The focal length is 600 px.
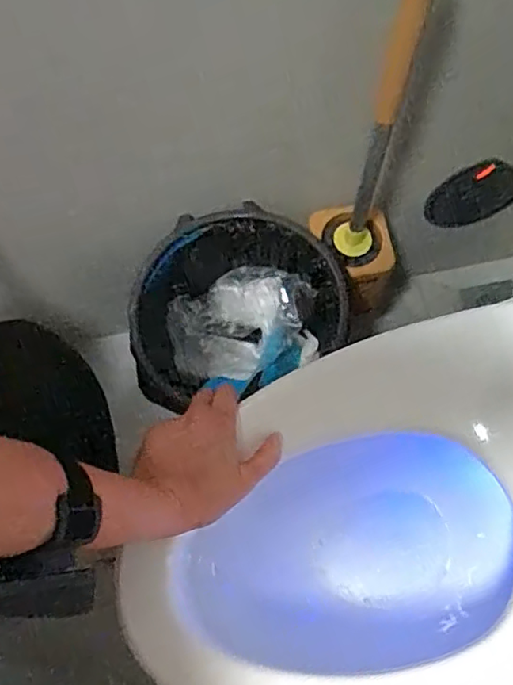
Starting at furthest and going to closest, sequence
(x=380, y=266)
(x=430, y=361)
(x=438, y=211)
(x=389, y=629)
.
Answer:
1. (x=438, y=211)
2. (x=380, y=266)
3. (x=389, y=629)
4. (x=430, y=361)

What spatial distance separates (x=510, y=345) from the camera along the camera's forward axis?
515 mm

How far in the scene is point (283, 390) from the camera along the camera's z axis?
0.542 meters

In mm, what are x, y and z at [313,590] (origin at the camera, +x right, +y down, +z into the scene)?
(64, 279, 639)

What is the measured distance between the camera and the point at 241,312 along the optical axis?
0.821 metres

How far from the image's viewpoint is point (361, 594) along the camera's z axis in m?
0.649

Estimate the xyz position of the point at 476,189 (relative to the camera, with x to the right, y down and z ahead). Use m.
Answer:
(0.299, -0.202, 0.828)

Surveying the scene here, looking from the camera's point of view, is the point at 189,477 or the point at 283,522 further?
the point at 283,522

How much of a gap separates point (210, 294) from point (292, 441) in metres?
0.322

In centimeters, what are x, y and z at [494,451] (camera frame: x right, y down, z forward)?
(21.3, 9.8, 51.4)

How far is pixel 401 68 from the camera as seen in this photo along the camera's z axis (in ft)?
1.822

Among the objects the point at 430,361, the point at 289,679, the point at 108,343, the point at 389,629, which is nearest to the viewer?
the point at 289,679

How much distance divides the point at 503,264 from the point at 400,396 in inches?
23.28

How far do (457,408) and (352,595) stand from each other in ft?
0.882

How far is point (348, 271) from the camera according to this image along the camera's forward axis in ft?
2.481

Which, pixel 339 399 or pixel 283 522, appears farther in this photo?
pixel 283 522

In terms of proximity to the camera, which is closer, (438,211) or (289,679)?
(289,679)

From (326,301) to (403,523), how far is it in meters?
0.298

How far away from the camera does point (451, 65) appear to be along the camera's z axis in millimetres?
671

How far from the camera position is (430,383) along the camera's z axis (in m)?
0.531

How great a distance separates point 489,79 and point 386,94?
186 millimetres

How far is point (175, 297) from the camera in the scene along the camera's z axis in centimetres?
80.2

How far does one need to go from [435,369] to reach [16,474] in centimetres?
35.5
